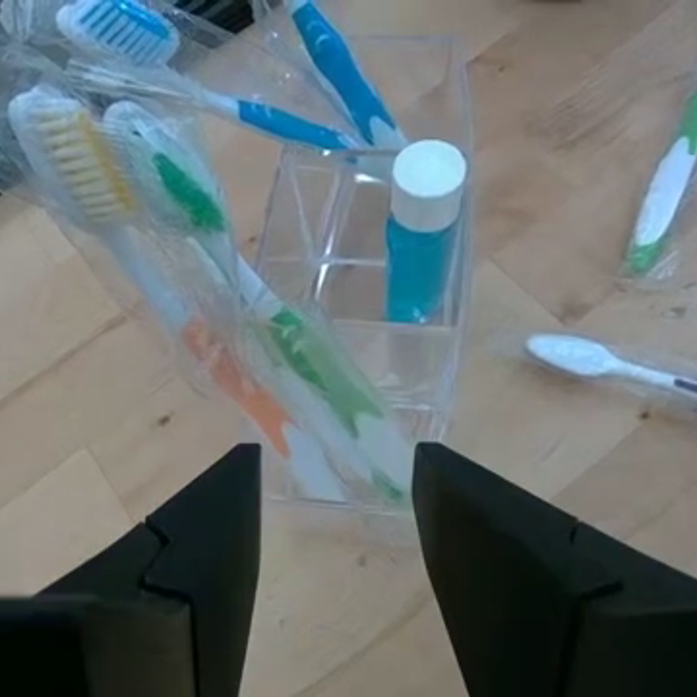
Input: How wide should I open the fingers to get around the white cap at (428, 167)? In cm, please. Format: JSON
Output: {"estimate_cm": 2.1}
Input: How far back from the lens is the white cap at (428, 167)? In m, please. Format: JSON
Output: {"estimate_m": 0.195}
